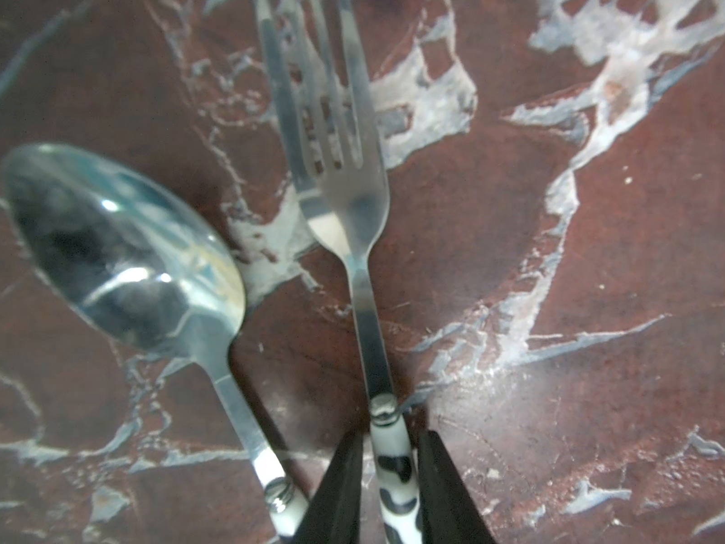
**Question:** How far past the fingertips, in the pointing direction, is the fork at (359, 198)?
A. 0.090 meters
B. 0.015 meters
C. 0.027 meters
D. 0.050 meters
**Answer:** B

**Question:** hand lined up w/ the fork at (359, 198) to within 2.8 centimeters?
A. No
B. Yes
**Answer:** A

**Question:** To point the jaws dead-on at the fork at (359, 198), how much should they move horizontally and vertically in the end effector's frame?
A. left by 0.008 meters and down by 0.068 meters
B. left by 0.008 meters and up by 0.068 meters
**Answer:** B

